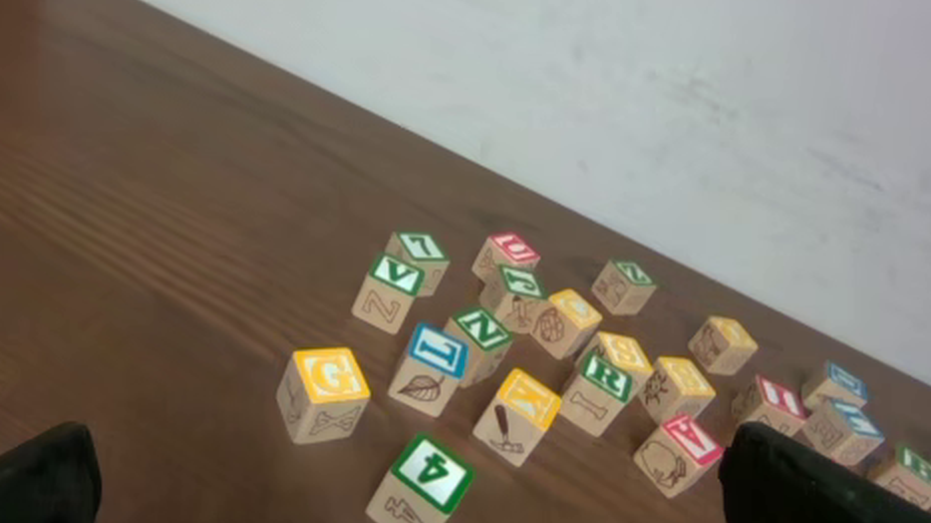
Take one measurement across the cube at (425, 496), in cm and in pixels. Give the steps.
True span: about 3.0 cm
Edges: (389, 469), (450, 515)
Span in pixels = sqrt((450 - 389)^2 + (515 - 469)^2) = 76 px
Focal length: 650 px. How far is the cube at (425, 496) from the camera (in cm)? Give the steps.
Distance = focal length * true span / span in pixels = 650 * 3.0 / 76 = 25.7 cm
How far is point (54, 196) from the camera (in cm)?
36.6
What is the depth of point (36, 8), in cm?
55.1
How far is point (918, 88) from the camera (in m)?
0.510
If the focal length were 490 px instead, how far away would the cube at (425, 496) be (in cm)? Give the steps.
Distance = focal length * true span / span in pixels = 490 * 3.0 / 76 = 19.3 cm
